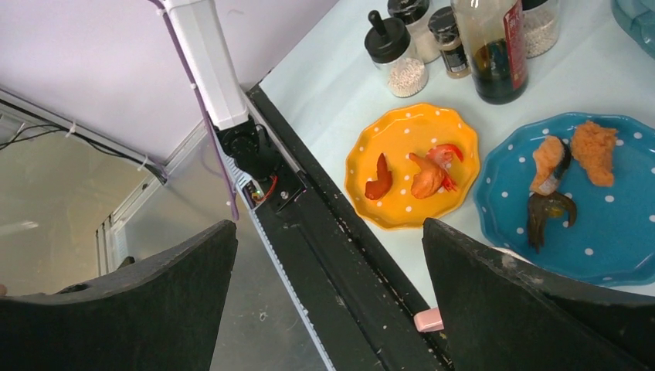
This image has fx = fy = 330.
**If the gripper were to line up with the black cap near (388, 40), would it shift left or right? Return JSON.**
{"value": "right"}

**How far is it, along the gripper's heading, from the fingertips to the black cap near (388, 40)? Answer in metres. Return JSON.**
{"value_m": 0.37}

